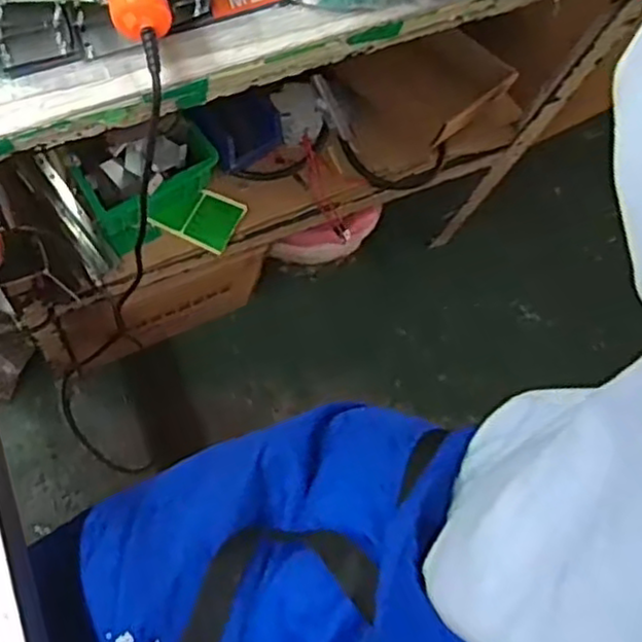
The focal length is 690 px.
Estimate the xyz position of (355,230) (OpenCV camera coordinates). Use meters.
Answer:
(0.054, -0.159, 1.212)

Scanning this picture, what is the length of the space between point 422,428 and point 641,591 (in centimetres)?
32.6

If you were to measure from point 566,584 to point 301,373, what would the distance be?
3.394ft

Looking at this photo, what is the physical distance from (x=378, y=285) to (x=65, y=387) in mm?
587

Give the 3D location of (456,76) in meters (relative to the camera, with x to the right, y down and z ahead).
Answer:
(0.188, -0.346, 0.980)

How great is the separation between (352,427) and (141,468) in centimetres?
71.1

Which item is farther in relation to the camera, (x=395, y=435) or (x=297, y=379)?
(x=297, y=379)

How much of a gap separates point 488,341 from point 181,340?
53.0 centimetres

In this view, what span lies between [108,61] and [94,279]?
39.0cm

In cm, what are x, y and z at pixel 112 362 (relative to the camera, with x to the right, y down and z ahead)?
(-35.9, 7.2, 117.2)

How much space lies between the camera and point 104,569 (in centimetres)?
52.1

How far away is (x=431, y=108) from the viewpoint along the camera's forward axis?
93.9 cm

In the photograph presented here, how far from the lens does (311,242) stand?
1197 millimetres

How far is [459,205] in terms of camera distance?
4.109ft

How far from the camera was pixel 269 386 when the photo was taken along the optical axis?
1233mm

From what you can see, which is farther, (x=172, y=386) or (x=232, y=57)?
(x=172, y=386)

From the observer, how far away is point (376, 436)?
1.780ft

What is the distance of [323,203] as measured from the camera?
98.6cm

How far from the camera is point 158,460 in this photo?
1173 mm

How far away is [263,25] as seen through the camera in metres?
0.57

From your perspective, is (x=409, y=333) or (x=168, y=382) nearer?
(x=168, y=382)

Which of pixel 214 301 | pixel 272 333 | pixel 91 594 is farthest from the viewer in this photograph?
pixel 272 333

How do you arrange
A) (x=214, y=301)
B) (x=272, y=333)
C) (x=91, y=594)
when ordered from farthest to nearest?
(x=272, y=333) → (x=214, y=301) → (x=91, y=594)
